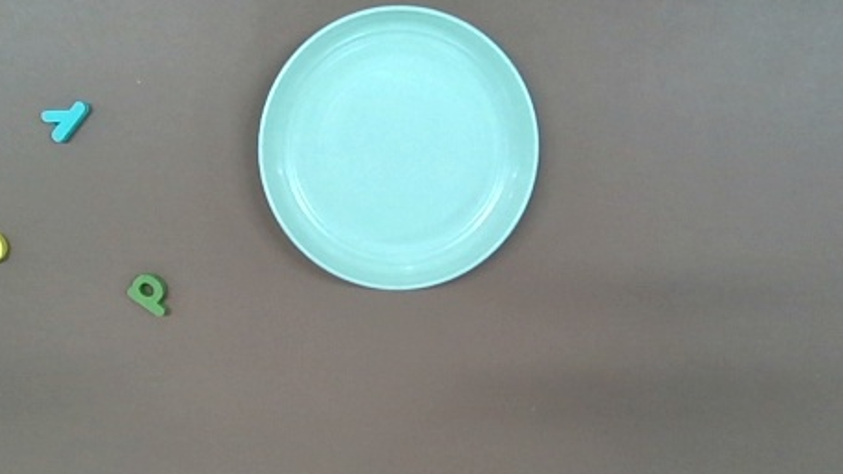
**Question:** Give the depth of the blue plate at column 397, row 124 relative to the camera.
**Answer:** 52.2 cm.

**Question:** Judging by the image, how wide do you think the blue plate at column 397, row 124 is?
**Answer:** 19.8 cm.

